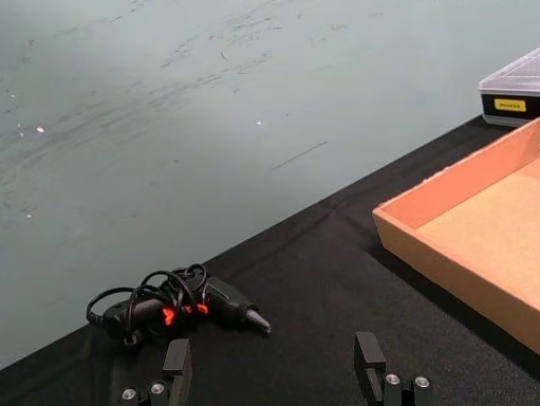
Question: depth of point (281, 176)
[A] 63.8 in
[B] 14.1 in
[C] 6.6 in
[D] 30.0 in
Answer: D

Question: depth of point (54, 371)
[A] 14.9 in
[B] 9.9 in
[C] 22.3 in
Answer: A

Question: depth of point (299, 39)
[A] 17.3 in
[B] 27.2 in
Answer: B

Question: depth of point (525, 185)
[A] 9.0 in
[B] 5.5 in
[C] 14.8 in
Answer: C

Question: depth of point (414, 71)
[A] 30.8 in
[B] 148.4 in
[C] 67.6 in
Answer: A

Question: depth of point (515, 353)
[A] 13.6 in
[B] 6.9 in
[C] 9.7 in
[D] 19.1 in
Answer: C

